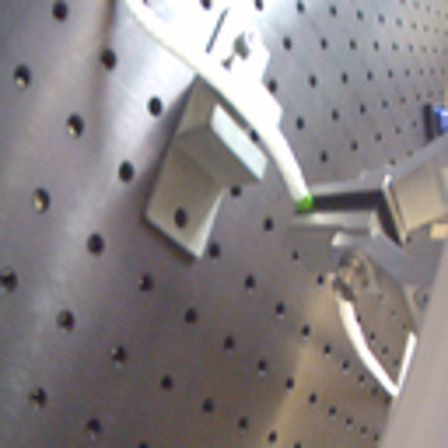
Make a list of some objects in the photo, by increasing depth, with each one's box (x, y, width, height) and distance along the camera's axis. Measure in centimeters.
- silver metal plate: [0, 0, 448, 448], 13.9 cm
- gray metal bracket: [147, 14, 123, 245], 14.6 cm

